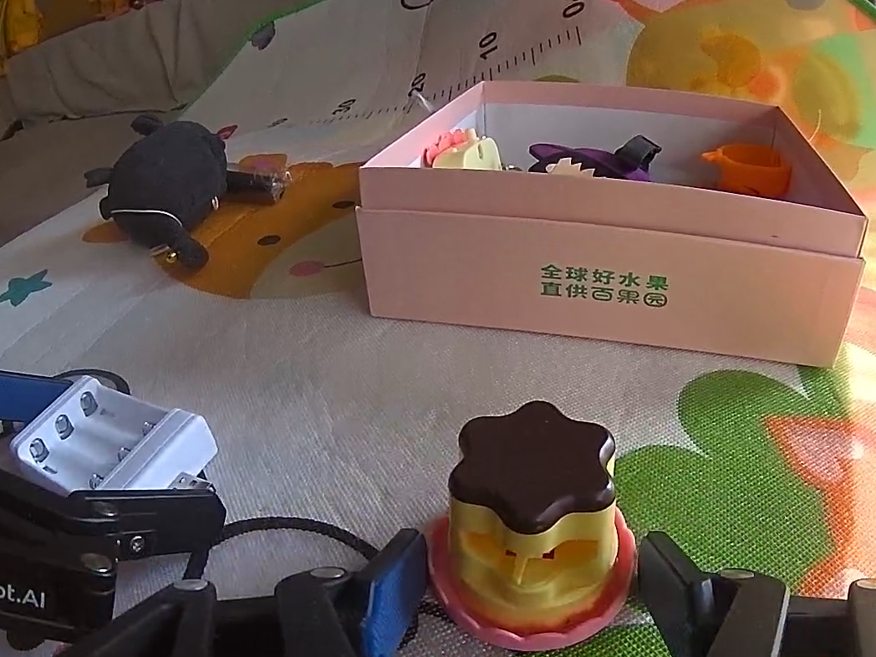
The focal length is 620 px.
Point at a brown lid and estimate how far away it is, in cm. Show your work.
Position in the image: (532, 465)
Opposite edges: (455, 467), (607, 467)
Size in pixels = 607 - 455 = 152 px
True size ≈ 2.9 cm
Distance = focal length · true size / size in pixels = 620 · 2.9 / 152 = 11.8 cm
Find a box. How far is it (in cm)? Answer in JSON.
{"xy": [681, 264], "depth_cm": 21.9}
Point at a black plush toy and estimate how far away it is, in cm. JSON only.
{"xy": [170, 178], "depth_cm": 31.4}
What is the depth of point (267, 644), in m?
0.08
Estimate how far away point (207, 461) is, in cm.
19.0
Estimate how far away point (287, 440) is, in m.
0.21
